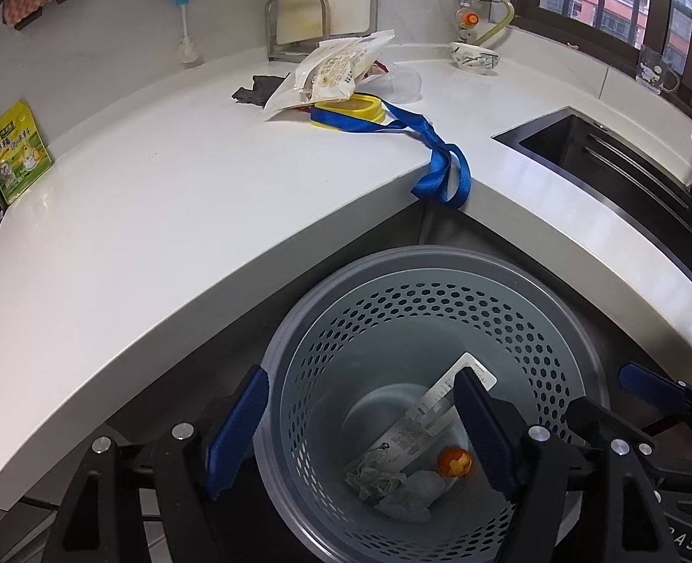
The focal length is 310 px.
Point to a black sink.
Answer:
(612, 155)

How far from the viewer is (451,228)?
28.0 centimetres

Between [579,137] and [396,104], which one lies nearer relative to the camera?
[396,104]

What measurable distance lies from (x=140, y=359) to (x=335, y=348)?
0.180 m

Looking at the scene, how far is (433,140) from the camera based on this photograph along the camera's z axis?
23.3 centimetres

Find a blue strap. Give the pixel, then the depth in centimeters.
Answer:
(436, 155), 22.6 centimeters

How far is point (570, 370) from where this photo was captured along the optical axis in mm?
202

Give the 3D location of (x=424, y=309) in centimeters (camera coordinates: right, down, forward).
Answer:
(7.9, 2.8, 30.3)

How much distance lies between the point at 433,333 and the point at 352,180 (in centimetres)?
19.4

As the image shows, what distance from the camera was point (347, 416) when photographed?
0.337 m

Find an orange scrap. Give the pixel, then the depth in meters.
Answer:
[454, 461], 0.274 meters

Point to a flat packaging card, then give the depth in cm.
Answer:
[441, 415], 31.2 cm

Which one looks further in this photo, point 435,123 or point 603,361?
point 435,123

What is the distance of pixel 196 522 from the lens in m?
0.042

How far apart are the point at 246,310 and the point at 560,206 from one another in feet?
0.800

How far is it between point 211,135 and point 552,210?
0.330 metres

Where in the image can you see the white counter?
(161, 205)

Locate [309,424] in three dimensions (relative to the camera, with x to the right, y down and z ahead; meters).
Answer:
(-0.035, 0.130, 0.256)

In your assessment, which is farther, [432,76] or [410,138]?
[432,76]

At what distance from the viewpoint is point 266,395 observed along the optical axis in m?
0.109

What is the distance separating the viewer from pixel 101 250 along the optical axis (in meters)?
0.174

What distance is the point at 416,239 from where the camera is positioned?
0.316 meters

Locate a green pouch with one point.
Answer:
(16,155)
